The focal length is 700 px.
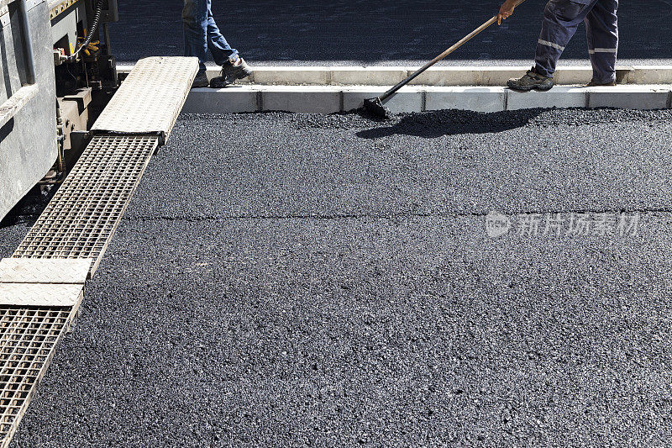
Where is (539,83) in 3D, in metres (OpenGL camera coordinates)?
(1.85, 1.27, -6.36)

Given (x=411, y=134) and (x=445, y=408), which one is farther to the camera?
(x=411, y=134)

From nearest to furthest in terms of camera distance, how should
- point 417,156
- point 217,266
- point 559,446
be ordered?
1. point 559,446
2. point 217,266
3. point 417,156

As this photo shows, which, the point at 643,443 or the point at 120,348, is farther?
the point at 120,348

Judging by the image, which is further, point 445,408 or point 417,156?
point 417,156

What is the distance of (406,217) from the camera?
452 centimetres

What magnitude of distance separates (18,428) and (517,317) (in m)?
2.30

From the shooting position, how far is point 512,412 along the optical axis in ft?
9.45

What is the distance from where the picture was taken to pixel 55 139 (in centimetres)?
388

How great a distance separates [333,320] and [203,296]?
2.36 feet

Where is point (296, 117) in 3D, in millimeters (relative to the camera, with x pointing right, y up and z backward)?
(-350, 937, -6164)

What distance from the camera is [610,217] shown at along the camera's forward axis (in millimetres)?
4480

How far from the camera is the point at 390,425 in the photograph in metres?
2.81

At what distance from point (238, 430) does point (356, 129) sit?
11.7 feet

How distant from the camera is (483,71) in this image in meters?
6.76

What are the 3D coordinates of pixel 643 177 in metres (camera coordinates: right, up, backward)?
(2.19, 0.33, -4.99)

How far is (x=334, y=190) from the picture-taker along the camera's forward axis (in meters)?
4.88

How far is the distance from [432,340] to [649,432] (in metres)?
0.99

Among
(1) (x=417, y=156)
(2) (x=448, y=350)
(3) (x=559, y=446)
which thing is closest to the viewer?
(3) (x=559, y=446)

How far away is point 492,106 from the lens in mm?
6367

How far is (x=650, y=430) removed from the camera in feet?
9.08

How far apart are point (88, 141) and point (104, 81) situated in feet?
3.94

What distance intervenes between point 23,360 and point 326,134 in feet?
11.1
